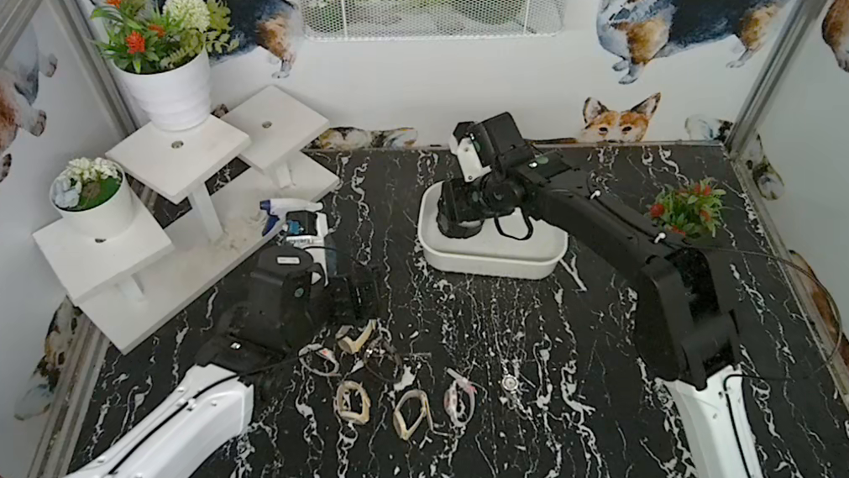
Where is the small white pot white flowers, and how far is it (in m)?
(92, 196), 0.859 m
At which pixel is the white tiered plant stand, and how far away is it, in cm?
(212, 183), 119.2 cm
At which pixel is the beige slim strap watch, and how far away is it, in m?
(406, 431), 0.859 m
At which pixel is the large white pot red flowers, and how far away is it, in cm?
(160, 54), 86.1 cm
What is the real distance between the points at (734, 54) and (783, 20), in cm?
9.0
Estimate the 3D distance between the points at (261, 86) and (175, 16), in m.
0.270
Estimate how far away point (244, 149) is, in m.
0.943
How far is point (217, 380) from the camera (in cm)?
57.7
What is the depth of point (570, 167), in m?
0.757
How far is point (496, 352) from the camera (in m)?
0.968
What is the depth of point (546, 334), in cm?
98.4
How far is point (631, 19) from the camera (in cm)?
108.1
